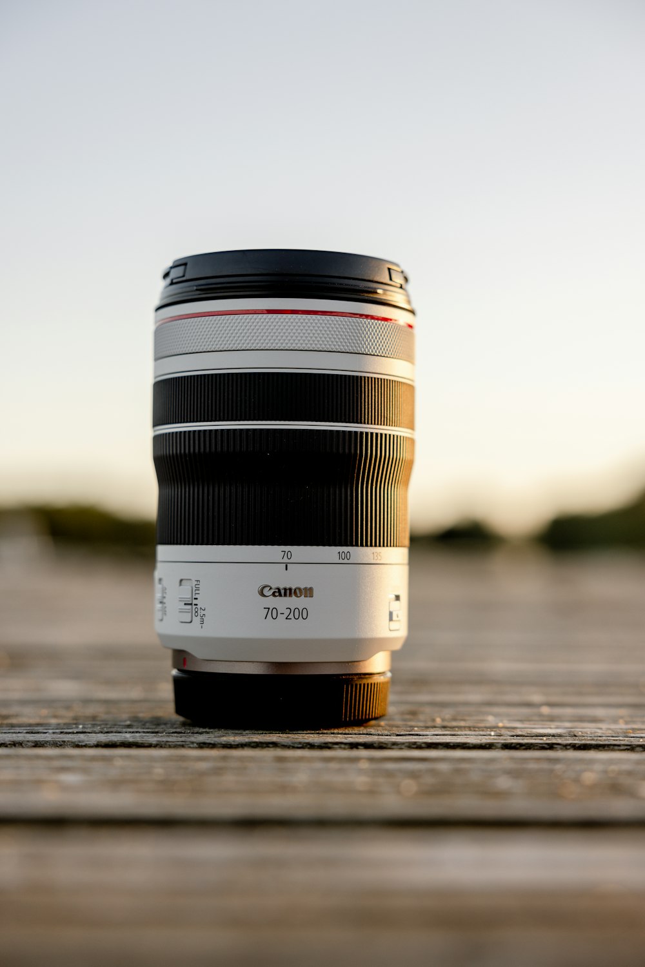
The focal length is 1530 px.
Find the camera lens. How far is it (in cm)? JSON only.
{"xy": [284, 484], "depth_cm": 47.5}
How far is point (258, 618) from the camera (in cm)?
47.0
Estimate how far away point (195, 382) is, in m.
0.485
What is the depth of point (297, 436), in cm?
47.5
